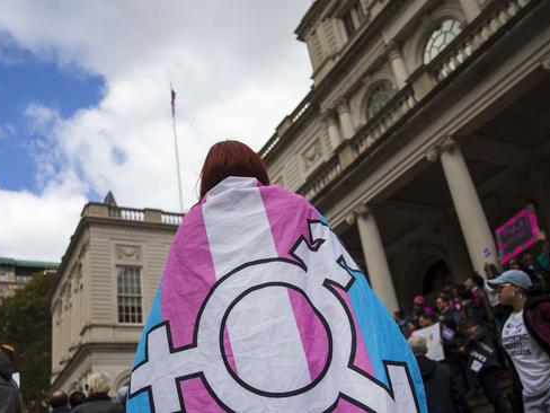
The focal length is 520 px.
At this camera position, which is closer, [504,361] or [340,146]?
[504,361]

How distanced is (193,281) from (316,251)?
509 mm

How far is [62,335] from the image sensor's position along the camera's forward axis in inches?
1440

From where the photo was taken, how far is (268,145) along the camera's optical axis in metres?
24.5

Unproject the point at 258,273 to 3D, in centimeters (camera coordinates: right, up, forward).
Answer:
(-6, -26, 199)

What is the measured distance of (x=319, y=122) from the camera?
2132 centimetres

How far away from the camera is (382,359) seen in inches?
72.4

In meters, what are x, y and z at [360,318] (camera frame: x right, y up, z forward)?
(0.32, -0.42, 1.93)

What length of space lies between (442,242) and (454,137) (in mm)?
6654

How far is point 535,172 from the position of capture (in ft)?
49.6

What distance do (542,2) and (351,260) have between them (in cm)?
1054

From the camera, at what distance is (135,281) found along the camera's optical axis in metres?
30.1

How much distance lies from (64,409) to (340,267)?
5945 mm

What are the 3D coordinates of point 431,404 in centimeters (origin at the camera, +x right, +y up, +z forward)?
(176, -223, 587)

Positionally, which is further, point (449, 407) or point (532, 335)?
point (449, 407)

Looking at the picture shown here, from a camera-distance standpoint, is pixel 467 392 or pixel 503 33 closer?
pixel 467 392

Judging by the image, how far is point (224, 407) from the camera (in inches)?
69.6

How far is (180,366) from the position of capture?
1.90 metres

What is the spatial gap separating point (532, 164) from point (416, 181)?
327 cm

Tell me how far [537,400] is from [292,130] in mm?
19071

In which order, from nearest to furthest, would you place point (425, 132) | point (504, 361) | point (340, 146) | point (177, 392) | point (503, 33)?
point (177, 392) < point (504, 361) < point (503, 33) < point (425, 132) < point (340, 146)

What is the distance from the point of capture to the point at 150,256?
30.9 m

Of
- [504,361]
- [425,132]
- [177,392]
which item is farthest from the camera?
[425,132]
